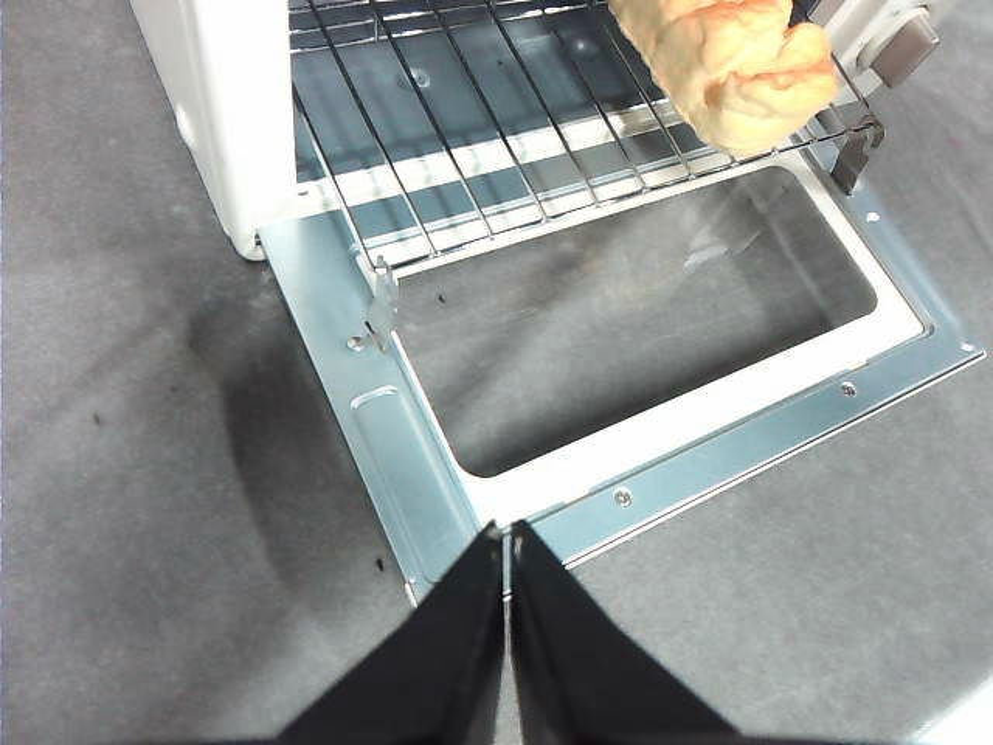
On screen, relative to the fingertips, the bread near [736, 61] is higher.
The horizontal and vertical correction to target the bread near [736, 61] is 8.6 centimetres right and 8.8 centimetres up.
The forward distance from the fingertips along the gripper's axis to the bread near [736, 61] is 18.9 centimetres.
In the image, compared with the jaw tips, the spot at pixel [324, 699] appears lower.
